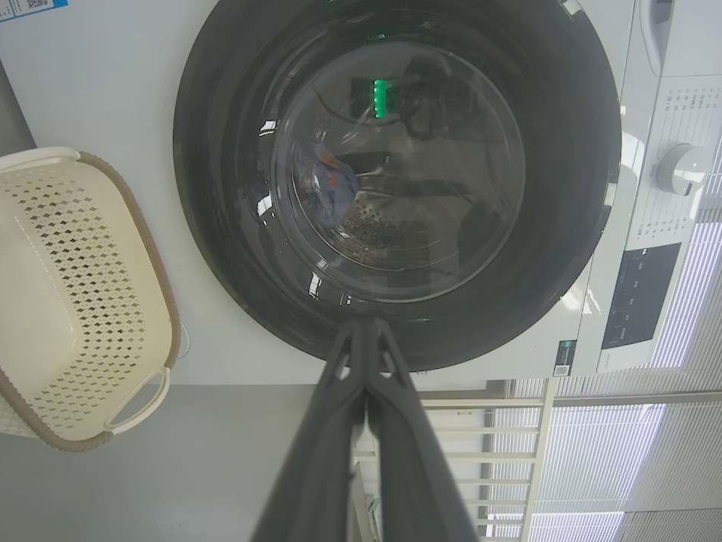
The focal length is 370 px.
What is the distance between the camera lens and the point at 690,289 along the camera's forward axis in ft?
1.912

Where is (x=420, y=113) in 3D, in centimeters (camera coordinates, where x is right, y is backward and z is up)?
(6.8, -41.0, 17.5)

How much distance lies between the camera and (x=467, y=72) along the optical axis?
391 millimetres

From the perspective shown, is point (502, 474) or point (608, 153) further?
point (502, 474)

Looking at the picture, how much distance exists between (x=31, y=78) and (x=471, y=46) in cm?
50.3

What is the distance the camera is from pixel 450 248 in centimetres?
46.2

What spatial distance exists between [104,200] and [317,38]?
32.3cm

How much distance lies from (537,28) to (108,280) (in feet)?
1.951

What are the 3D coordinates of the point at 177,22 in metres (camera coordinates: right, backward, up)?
(-0.190, -0.391, 0.260)

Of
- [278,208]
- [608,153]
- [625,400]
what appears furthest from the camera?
[625,400]

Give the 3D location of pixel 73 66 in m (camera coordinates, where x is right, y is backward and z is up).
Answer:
(-0.326, -0.423, 0.232)

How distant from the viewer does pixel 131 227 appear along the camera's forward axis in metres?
0.484

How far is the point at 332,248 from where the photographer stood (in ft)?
1.620

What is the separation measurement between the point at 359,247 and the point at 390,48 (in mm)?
228

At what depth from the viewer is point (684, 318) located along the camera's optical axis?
60.5cm

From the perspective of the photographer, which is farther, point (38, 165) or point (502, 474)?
point (502, 474)

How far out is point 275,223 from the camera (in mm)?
468

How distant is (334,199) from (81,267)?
362 millimetres

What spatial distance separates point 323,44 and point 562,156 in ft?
0.901

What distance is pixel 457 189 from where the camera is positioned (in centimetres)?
43.7

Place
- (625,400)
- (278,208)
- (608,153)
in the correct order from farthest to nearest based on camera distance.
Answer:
1. (625,400)
2. (278,208)
3. (608,153)

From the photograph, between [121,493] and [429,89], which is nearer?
[429,89]

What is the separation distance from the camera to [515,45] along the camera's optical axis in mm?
352
